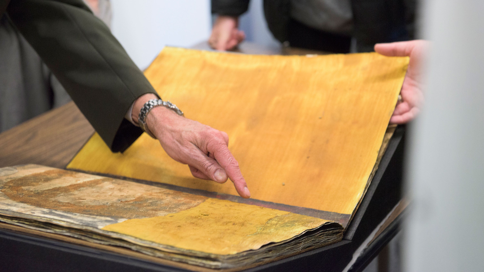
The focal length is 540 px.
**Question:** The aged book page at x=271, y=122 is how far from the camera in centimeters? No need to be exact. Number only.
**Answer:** 81

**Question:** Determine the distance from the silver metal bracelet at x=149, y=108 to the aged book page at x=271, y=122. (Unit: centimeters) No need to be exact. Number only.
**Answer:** 18

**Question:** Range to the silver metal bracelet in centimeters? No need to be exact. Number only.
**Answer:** 77

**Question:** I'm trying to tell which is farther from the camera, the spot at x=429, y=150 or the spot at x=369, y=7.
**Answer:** spot at x=369, y=7

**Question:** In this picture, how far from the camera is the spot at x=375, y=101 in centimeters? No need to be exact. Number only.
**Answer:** 80

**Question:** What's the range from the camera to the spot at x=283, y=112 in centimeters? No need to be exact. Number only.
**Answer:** 82

